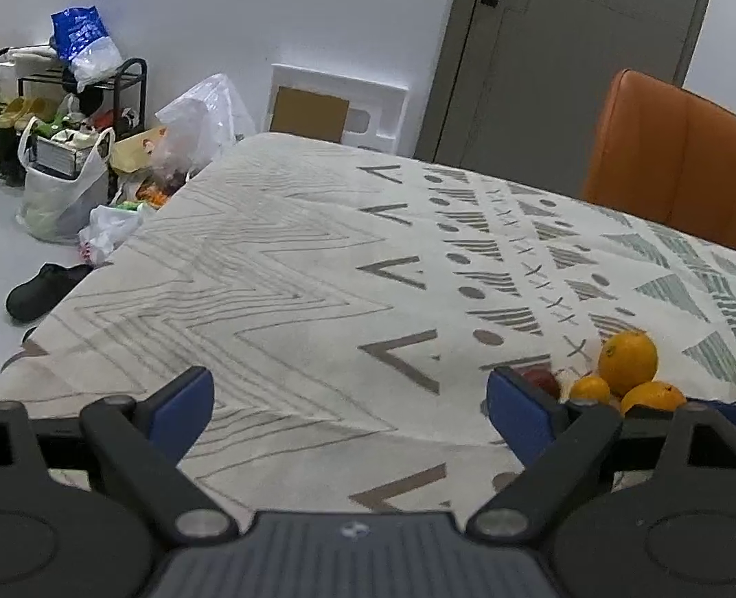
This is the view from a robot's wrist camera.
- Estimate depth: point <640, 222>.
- 1.7ft
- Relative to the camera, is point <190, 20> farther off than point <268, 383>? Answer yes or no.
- Yes
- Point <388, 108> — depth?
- 5.3ft
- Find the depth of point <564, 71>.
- 5.0ft
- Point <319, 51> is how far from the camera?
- 5.0ft
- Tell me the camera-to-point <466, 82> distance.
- 5.1ft
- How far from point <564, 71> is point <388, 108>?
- 2.0ft
